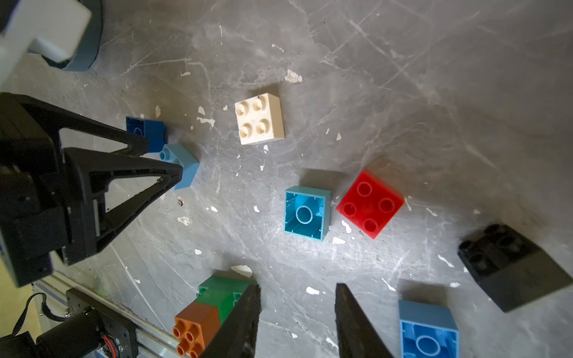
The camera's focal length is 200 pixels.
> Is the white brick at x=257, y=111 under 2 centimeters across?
No
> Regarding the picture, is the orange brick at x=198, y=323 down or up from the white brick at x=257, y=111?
Down
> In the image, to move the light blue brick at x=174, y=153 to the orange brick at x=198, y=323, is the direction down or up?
Down
